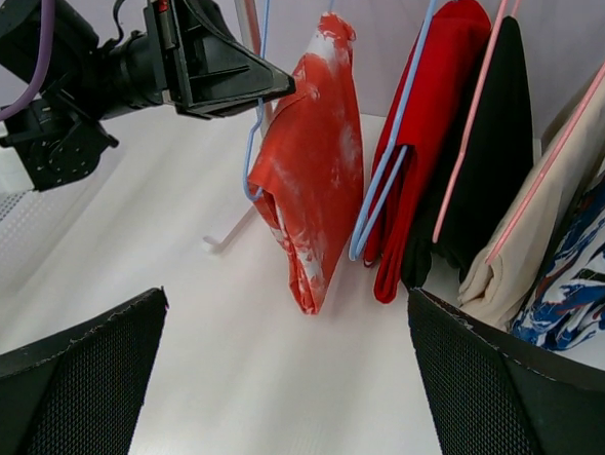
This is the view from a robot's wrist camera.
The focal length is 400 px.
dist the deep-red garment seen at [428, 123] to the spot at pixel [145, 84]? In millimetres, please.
Just about 244 millimetres.
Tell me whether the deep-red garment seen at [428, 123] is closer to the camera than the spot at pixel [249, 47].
yes
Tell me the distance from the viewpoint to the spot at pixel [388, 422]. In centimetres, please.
It's 47 centimetres away.
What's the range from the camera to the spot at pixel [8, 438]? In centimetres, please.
7 centimetres from the camera.
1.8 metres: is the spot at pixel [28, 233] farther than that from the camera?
no
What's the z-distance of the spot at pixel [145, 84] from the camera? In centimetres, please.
Its depth is about 35 centimetres.
